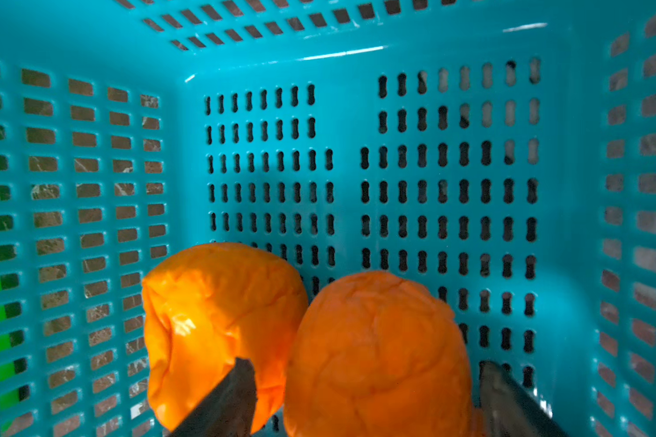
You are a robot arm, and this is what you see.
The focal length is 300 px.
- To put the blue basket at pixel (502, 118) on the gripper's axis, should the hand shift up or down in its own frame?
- up
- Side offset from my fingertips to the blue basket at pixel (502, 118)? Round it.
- 6 centimetres right
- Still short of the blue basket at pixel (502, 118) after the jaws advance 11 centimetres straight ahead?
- no
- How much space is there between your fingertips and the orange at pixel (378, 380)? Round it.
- approximately 1 centimetre
